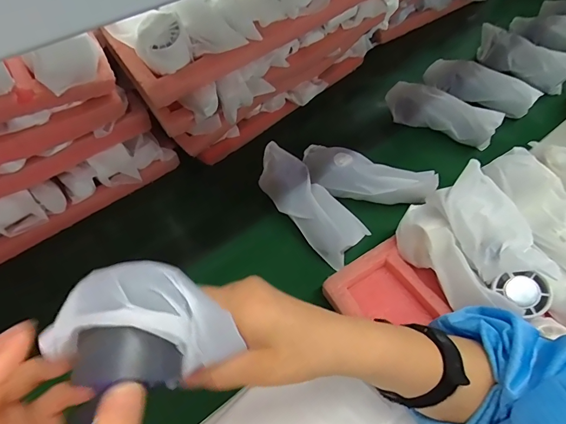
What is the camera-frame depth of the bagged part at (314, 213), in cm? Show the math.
Opposite edges: (265, 148), (357, 243)
True size across the view ≈ 18.9 cm
Size in pixels = √((357 − 265)² + (243 − 148)²) = 132 px
Focal length ≈ 380 px
Distance = focal length × true size / size in pixels = 380 × 18.9 / 132 = 54.4 cm
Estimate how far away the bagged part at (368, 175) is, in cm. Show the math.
Opposite edges: (303, 158), (434, 191)
True size across the view ≈ 20.0 cm
Size in pixels = √((434 − 303)² + (191 − 158)²) = 135 px
Distance = focal length × true size / size in pixels = 380 × 20.0 / 135 = 56.3 cm
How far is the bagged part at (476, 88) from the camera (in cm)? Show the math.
Opposite edges: (429, 66), (531, 107)
True size across the view ≈ 20.0 cm
Size in pixels = √((531 − 429)² + (107 − 66)²) = 110 px
Distance = focal length × true size / size in pixels = 380 × 20.0 / 110 = 69.1 cm
